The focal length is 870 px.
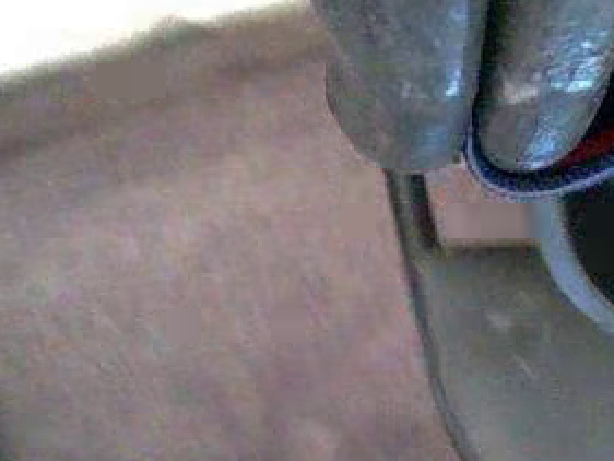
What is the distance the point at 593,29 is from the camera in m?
0.06

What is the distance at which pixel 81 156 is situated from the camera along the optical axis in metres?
0.74

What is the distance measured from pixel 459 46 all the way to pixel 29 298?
673 millimetres

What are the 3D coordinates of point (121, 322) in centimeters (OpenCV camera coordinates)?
(-13.9, 6.9, 69.7)

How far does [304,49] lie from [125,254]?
8.34 inches

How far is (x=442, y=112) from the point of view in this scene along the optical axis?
3.07 inches

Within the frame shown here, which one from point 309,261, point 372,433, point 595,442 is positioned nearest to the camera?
point 595,442

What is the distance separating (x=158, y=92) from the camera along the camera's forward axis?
75.5cm

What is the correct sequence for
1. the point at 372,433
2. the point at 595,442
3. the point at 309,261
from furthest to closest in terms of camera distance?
the point at 372,433 > the point at 309,261 > the point at 595,442

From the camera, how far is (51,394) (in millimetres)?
735

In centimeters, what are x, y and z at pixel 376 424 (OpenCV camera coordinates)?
(6.1, 16.5, 74.8)

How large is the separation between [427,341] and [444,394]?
2.3 centimetres

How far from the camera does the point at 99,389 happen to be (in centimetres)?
73.0

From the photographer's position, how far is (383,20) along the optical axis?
2.59 inches

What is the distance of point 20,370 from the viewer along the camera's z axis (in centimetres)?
72.5

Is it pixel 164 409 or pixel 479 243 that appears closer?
pixel 479 243

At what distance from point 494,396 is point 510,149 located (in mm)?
293

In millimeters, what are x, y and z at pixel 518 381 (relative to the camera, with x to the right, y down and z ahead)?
(90, 63, 361)

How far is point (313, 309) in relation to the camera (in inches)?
26.36

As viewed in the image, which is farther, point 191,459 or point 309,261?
point 191,459
